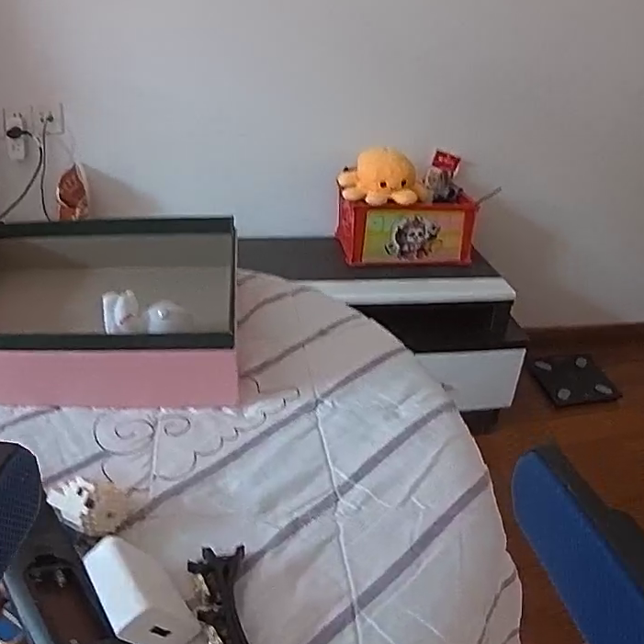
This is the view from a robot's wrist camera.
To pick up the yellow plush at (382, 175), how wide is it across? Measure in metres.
0.19m

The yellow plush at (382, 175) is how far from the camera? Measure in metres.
1.30m

